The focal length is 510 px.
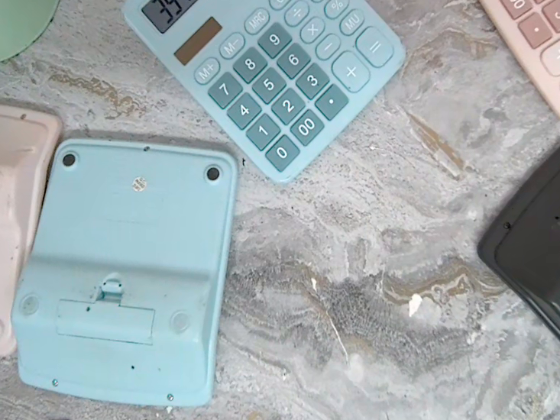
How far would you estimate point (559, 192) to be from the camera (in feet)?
0.955

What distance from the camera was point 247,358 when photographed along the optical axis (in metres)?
0.321

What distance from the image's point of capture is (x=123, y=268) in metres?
0.309

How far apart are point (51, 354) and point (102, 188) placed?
92 millimetres

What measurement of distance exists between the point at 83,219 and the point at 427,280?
0.210 metres

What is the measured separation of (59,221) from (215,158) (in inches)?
3.92

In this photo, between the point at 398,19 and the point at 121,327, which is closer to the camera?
the point at 121,327

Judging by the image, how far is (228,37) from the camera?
309 millimetres

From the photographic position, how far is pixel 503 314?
0.305m

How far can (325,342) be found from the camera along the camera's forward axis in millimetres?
316

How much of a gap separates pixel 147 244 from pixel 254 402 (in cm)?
10.8

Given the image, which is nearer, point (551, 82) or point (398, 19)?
point (551, 82)

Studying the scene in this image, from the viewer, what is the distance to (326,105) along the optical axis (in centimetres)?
30.8

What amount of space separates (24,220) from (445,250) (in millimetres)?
254

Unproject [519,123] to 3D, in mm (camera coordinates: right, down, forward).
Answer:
(151, -51, 310)

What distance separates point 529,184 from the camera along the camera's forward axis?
0.993 feet

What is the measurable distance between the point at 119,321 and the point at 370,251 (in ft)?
0.483

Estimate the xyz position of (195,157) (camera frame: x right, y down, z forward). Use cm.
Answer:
(-5.1, -3.1, 32.2)

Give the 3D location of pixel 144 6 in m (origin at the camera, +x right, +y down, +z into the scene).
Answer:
(-0.080, -0.114, 0.302)

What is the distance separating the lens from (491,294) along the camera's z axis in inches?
12.08

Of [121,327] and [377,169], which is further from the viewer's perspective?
[377,169]
